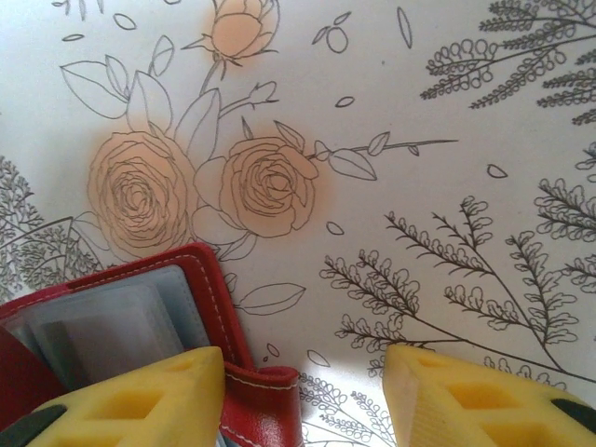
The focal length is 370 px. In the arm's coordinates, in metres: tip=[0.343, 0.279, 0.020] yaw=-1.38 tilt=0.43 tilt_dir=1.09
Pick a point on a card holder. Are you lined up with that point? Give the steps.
Card holder: at (262, 402)
Where the gripper would land: (312, 350)
Offset right in the picture ≈ -0.010 m
Offset up in the picture ≈ -0.010 m
Picture right, in the arm's axes = (cos(yaw), sin(yaw)) = (cos(-1.38), sin(-1.38)) = (0.190, -0.982)
Picture up, in the arm's axes = (-sin(yaw), cos(yaw)) = (0.982, 0.190)
Move = offset right * picture right + offset up * picture up = -0.010 * (0.190, -0.982) + (-0.010) * (0.982, 0.190) = (-0.012, 0.008) m
New position = tip + move = (0.343, 0.279) + (-0.012, 0.008) = (0.331, 0.287) m
Distance to move = sqrt((-0.012)^2 + 0.008^2) = 0.014 m
Lined up (within 0.02 m)? 0.014 < 0.02, so yes
